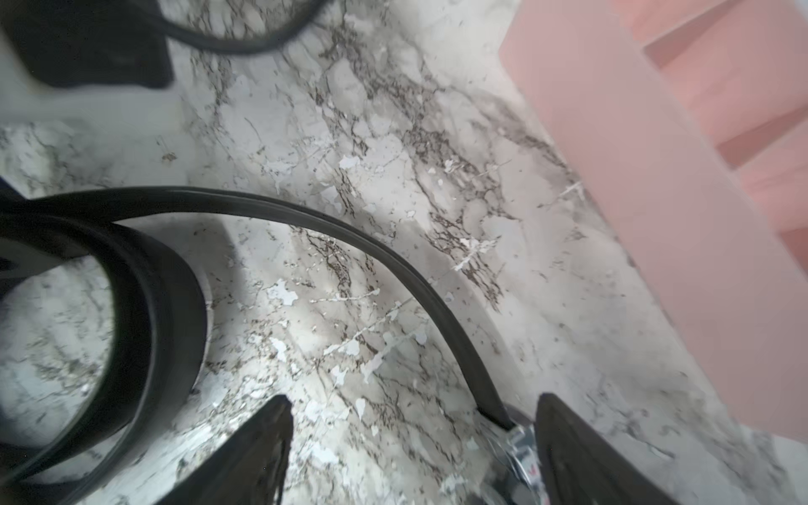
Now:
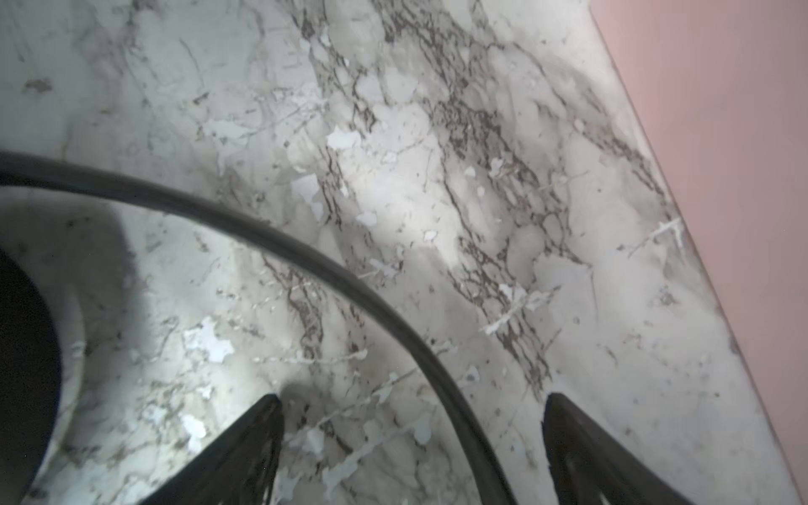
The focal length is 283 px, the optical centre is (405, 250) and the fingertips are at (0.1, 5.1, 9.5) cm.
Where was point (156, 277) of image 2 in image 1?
[247, 258]
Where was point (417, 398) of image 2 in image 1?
[415, 315]
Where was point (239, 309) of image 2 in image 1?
[298, 272]
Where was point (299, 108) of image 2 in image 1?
[320, 147]
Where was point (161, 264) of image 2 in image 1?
[249, 250]
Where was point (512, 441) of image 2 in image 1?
[481, 337]
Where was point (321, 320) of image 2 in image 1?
[348, 273]
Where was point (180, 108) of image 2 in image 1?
[249, 158]
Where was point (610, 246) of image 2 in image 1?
[533, 205]
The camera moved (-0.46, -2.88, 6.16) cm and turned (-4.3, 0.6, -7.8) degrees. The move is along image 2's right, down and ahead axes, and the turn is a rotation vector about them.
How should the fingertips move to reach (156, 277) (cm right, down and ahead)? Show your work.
Same point in image 1: (247, 258)
Lens distortion: small
Corrected for the turn = (247, 258) rotated by (4.3, -0.6, 7.8) degrees = (244, 215)
Shift in x = 244 - 156 = 88 px
Pixels from centre = 244 - 405 = -161 px
Depth = (focal length * move right - pixels from centre * move ahead) / shift = (283 * (-0.46) - (-161) * 6.16) / 88 = (-130.18 - (-991.76)) / 88 = 861.58 / 88 = 9.8 cm
Right of the camera = (x - centre x) * depth / focal length = (156 - 405) * 9.8 / 283 = -8.6 cm
Down from the camera = (y - centre y) * depth / focal length = (277 - 250) * 9.8 / 283 = 0.9 cm
From the fingertips = (right, down, depth) - fingertips = (-8.6, 0.9, 9.8) - (0.1, 5.1, 9.5) = (-8.7, -4.2, 0.3) cm
If I closed now, would that point be between the fingertips? no
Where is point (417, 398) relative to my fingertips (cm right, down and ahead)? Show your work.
Same point in image 1: (415, 315)
Lens distortion: small
Corrected for the turn = (415, 315) rotated by (4.3, -0.6, 7.8) degrees = (405, 294)
Shift in y = 294 - 398 = -104 px
Pixels from centre = 294 - 250 = 44 px
Depth = (focal length * move down - pixels from centre * move ahead) / shift = (283 * (-2.88) - 44 * 6.16) / (-104) = (-815.04 - 271.04) / (-104) = -1086.08 / (-104) = 10.4 cm
Right of the camera ~ 0.4 cm
Down from the camera ~ 5.1 cm
From the fingertips = (right, down, depth) - fingertips = (0.4, 5.1, 10.4) - (0.1, 5.1, 9.5) = (0.3, 0.0, 0.9) cm
If I closed now, would that point be between the fingertips? maybe
